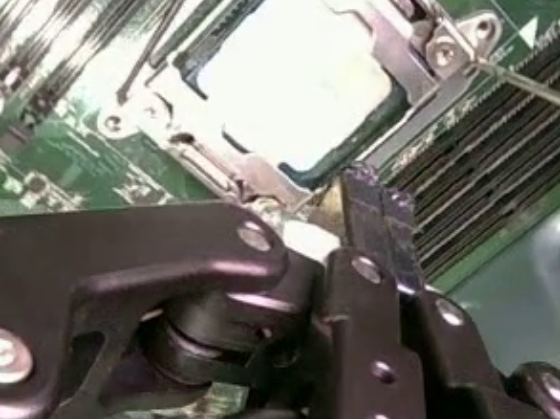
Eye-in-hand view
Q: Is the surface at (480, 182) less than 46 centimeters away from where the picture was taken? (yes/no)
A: yes
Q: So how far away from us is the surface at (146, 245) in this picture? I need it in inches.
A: approximately 3.9 inches
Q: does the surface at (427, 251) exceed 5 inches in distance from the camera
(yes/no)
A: yes
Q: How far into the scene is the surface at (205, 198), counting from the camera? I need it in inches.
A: approximately 9.4 inches
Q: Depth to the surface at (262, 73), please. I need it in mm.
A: approximately 212 millimeters
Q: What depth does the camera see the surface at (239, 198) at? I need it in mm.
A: approximately 233 millimeters
